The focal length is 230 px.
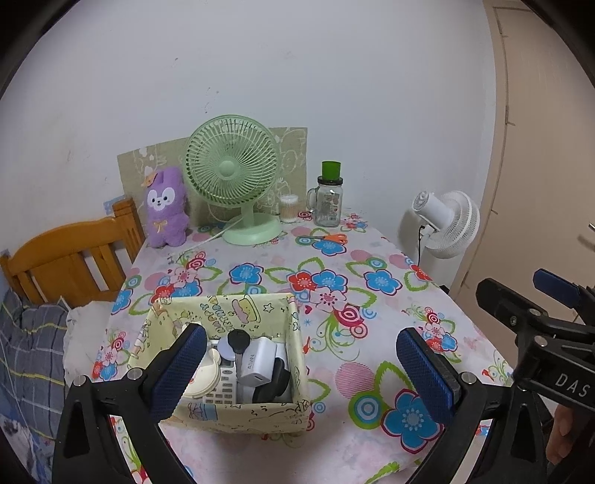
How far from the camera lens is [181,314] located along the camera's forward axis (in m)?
0.28

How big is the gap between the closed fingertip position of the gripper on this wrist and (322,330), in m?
0.25

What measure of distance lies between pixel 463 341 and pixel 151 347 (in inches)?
19.22

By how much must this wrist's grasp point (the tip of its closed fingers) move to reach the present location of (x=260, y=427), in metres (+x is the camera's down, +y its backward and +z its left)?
(0.136, -0.056, 0.039)

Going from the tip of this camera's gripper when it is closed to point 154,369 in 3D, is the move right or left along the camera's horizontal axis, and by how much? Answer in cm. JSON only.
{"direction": "left", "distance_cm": 5.5}

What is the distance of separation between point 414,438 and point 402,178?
0.87m

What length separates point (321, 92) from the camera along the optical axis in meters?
0.56

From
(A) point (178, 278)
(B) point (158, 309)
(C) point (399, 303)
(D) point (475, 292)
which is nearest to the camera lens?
(B) point (158, 309)

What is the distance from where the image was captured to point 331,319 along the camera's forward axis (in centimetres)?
37.9

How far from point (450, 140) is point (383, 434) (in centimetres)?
109.8

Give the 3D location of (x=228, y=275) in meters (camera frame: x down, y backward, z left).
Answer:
(0.033, -0.477, 0.154)

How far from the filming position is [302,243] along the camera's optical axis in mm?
590

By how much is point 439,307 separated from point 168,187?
72.3cm

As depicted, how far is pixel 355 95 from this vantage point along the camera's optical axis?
1.931 ft

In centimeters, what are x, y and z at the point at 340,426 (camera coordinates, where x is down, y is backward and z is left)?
(20.6, -22.7, -5.1)

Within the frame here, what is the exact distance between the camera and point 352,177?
754mm

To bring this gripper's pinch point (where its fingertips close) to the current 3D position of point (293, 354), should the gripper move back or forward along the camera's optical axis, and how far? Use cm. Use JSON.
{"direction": "forward", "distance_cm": 10.2}

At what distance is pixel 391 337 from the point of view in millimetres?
341

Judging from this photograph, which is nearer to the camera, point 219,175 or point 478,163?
point 219,175

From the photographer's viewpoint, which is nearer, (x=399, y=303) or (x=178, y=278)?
(x=399, y=303)

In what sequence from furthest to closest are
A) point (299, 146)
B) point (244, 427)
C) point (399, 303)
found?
point (299, 146), point (399, 303), point (244, 427)

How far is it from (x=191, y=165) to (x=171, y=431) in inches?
19.55

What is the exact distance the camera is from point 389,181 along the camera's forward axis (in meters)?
0.80

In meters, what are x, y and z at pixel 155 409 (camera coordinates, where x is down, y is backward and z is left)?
(0.051, -0.054, 0.050)

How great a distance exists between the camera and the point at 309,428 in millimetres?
226

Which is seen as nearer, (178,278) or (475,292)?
(178,278)

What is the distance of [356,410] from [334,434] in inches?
1.77
